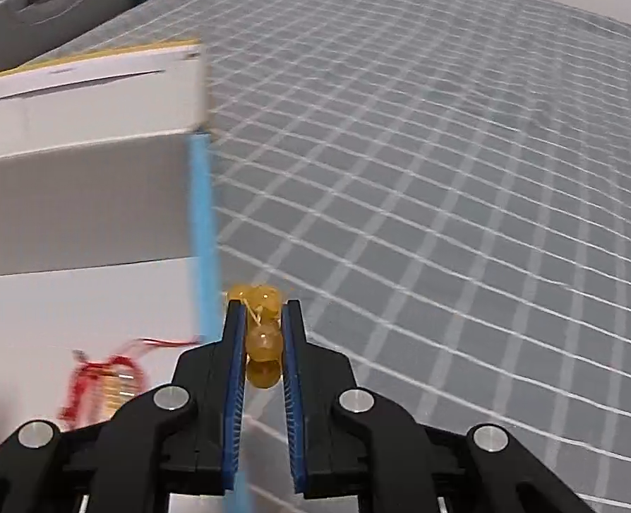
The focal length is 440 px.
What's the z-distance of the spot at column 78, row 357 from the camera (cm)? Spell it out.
Twenty-seven centimetres.
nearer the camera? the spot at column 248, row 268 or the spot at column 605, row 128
The spot at column 248, row 268.
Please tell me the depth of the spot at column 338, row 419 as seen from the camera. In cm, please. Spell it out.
Eight centimetres.
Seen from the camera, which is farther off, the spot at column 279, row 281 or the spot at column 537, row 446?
The spot at column 279, row 281.
